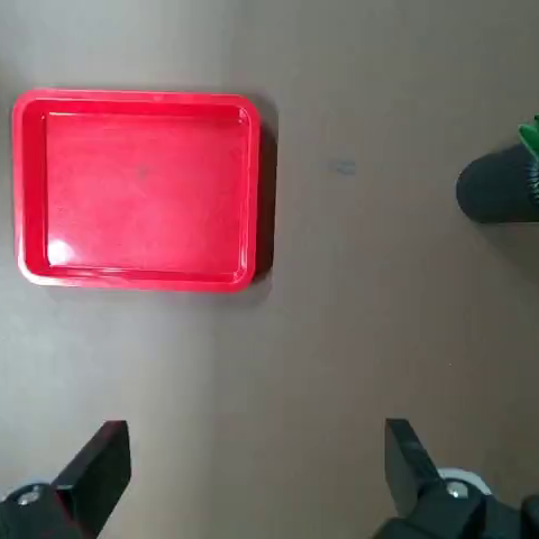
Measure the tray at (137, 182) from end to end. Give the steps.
True size ≈ 33.2 cm
Edges: (13, 185), (257, 194)
Apparent size = sqrt((257 - 13)^2 + (194 - 185)^2) = 244 px
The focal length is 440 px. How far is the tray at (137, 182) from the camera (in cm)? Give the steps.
Depth = focal length * true size / apparent size = 440 * 33.2 / 244 = 59.9 cm
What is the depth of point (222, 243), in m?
0.618
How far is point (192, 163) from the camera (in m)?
0.608
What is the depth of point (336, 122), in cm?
60.2
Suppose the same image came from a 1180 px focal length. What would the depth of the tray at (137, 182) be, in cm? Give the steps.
Depth = focal length * true size / apparent size = 1180 * 33.2 / 244 = 160.6 cm
